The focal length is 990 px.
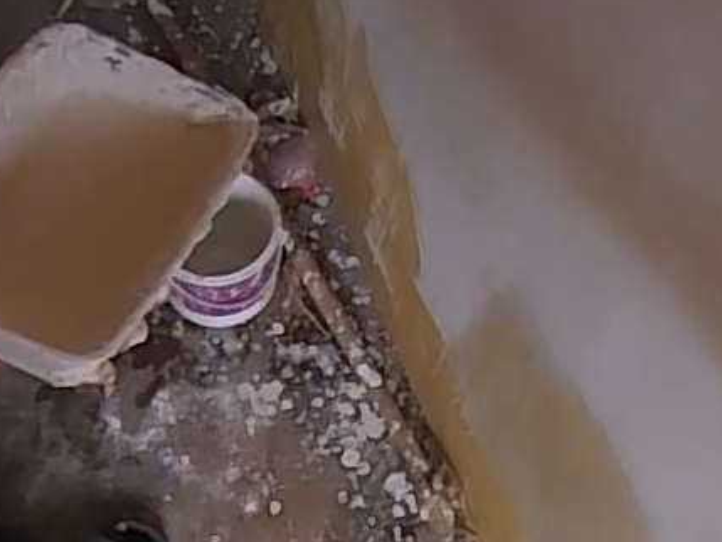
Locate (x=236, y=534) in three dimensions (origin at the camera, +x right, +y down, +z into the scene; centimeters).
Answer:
(-17.1, 36.0, 135.6)

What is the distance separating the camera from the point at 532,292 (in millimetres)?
967

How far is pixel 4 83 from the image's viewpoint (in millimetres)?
467

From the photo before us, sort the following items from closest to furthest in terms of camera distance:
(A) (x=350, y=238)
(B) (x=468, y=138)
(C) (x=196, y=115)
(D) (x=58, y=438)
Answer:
(C) (x=196, y=115) → (B) (x=468, y=138) → (D) (x=58, y=438) → (A) (x=350, y=238)

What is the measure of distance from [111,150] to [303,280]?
0.961 metres

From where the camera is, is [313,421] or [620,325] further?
[313,421]

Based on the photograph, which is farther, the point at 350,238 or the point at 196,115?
the point at 350,238

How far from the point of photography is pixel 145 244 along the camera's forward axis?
0.512 m

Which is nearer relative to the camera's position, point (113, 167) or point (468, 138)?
point (113, 167)

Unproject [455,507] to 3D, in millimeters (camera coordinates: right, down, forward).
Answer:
(130, 327, 1383)

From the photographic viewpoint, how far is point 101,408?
140.2 centimetres

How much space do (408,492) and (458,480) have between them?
0.093 m

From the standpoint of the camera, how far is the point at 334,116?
1.403 metres

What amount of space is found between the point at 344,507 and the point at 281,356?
0.766 feet

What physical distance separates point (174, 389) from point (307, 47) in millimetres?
528

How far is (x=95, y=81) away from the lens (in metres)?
0.502

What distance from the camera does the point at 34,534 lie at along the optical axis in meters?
1.317

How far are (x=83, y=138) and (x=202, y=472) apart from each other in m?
0.950

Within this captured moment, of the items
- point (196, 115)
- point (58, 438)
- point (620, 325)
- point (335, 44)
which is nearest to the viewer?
point (196, 115)

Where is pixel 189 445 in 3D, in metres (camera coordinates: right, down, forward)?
(-0.243, 0.246, 1.395)

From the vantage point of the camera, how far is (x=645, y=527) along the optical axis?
884 mm

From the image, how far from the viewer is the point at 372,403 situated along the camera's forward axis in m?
1.427

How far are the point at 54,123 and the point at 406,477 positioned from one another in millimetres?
995
